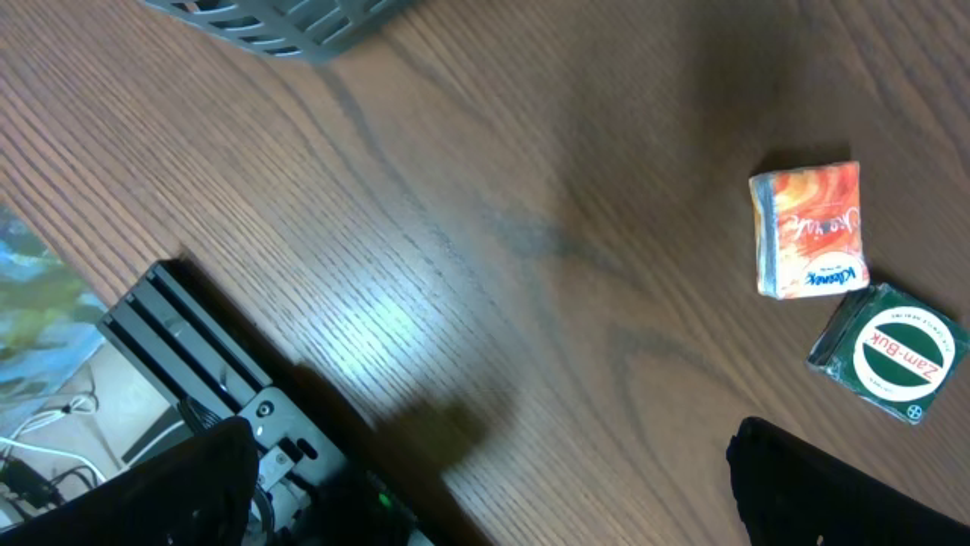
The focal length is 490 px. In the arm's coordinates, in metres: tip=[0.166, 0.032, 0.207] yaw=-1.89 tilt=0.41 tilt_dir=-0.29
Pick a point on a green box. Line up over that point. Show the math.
Green box: at (890, 348)
Spot straight below the gripper: (491, 310)
Gap right in the image ≈ 0.232 m
Gap up in the image ≈ -0.017 m
Image right, in the arm's axes = (cos(yaw), sin(yaw)) = (cos(-1.89), sin(-1.89)) = (-0.314, -0.949)
Image up, in the arm's axes = (-sin(yaw), cos(yaw)) = (0.949, -0.314)
Move = gap right · image right + gap up · image up = 0.232 · (-0.314, -0.949) + (-0.017) · (0.949, -0.314) = (-0.089, -0.215) m
Goal = tip + move = (0.166, 0.032) + (-0.089, -0.215) = (0.077, -0.183) m
Distance to move = √((-0.089)² + (-0.215)²) = 0.233 m
Lined up before the move (within 0.02 m)? 0.233 ≥ 0.02, so no
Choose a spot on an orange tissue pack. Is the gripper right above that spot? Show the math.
Orange tissue pack: at (807, 197)
Spot straight below the gripper: (491, 310)
Gap right in the image ≈ 0.175 m
Gap up in the image ≈ 0.068 m
Image right, in the arm's axes = (cos(yaw), sin(yaw)) = (cos(-1.89), sin(-1.89)) = (-0.314, -0.949)
Image up, in the arm's axes = (-sin(yaw), cos(yaw)) = (0.949, -0.314)
Move = gap right · image right + gap up · image up = 0.175 · (-0.314, -0.949) + 0.068 · (0.949, -0.314) = (0.010, -0.187) m
Goal = tip + move = (0.166, 0.032) + (0.010, -0.187) = (0.176, -0.155) m
Distance to move = √(0.010² + (-0.187)²) = 0.187 m
Lined up (within 0.02 m)? 0.187 ≥ 0.02, so no
